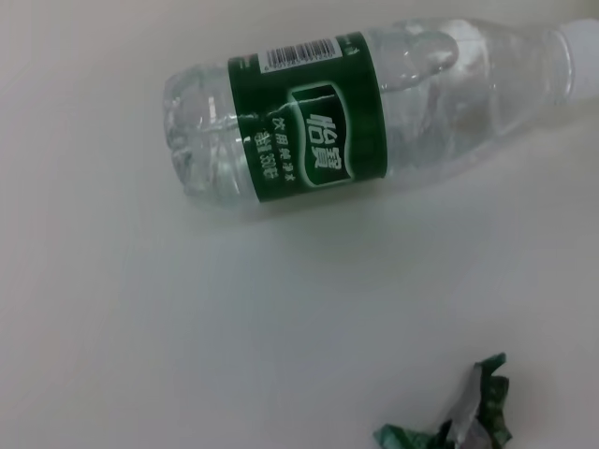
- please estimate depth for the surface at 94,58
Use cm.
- 29.6 cm.
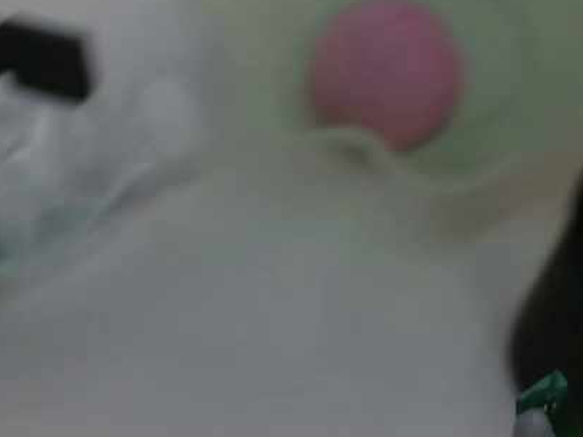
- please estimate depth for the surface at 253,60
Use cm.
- 39.8 cm.
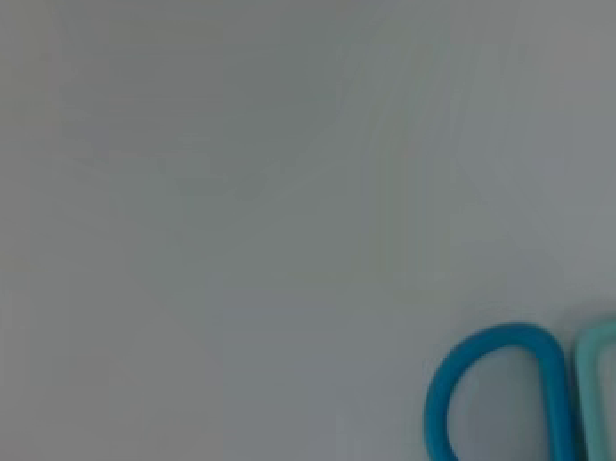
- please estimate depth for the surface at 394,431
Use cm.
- 20.0 cm.
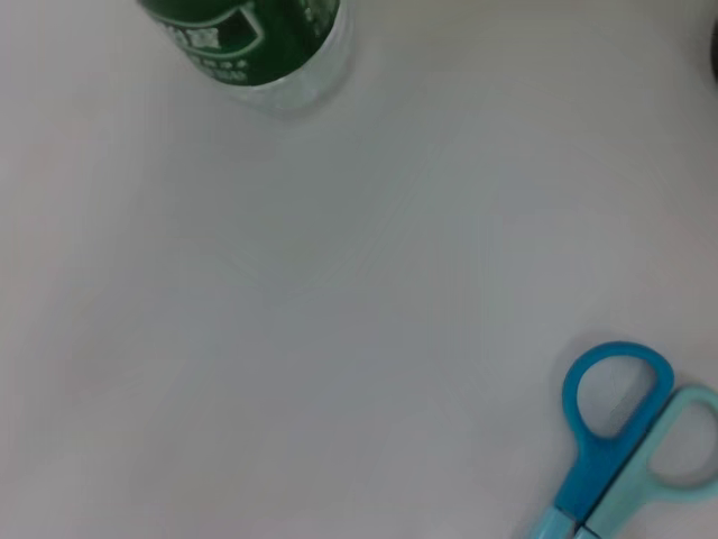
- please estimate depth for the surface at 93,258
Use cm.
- 26.5 cm.
